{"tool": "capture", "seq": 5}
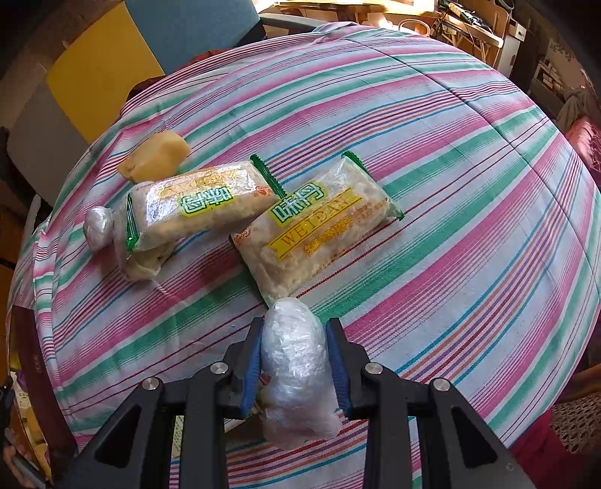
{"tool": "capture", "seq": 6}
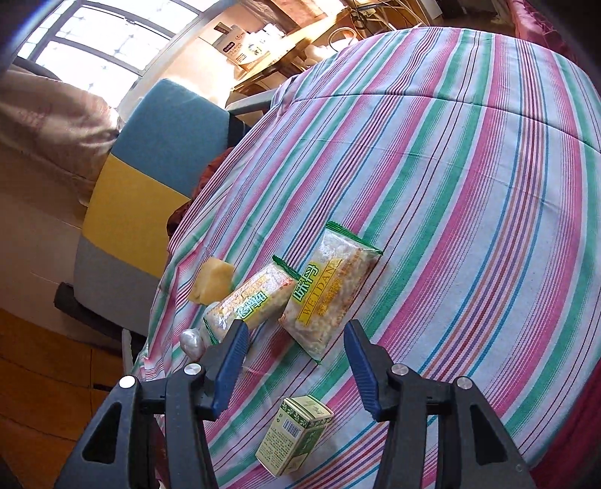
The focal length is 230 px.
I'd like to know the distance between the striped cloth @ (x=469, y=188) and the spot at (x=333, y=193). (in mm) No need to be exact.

138 millimeters

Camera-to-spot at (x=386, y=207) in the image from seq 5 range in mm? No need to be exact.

128 millimeters

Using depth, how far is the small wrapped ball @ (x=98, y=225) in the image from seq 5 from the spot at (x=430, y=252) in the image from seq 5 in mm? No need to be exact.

271 millimeters

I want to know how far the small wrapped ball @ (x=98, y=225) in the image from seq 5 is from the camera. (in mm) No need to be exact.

152 millimeters

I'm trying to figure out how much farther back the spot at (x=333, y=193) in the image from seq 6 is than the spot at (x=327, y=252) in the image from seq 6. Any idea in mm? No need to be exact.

46 millimeters

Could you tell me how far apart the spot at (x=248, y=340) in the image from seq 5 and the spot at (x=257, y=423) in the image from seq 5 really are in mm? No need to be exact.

64 millimeters

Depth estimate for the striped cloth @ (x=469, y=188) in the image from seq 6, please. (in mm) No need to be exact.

137 millimeters

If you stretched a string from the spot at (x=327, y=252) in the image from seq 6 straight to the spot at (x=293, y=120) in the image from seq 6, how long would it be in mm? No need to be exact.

294 millimeters

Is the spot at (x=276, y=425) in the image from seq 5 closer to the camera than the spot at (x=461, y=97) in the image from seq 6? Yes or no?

yes

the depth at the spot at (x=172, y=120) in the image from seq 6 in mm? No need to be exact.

671 millimeters

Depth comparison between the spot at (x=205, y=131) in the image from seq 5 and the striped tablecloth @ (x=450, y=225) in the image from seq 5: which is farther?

the spot at (x=205, y=131) in the image from seq 5

